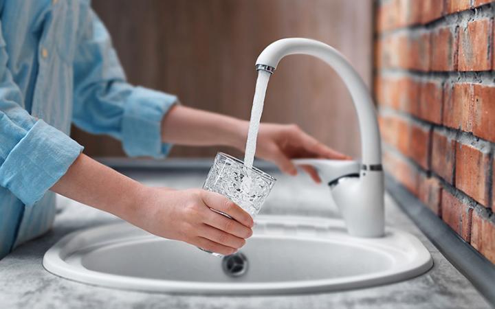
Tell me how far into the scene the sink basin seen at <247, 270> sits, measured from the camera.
About 61.2 in from the camera.
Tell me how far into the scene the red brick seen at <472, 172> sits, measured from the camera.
About 51.3 in from the camera.
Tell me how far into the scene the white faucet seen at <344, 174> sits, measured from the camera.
About 59.0 in from the camera.
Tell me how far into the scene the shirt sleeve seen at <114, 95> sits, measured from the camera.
About 65.8 in from the camera.
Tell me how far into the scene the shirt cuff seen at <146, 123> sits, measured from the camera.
About 65.4 in from the camera.
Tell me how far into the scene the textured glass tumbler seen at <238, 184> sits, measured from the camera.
About 49.2 in from the camera.
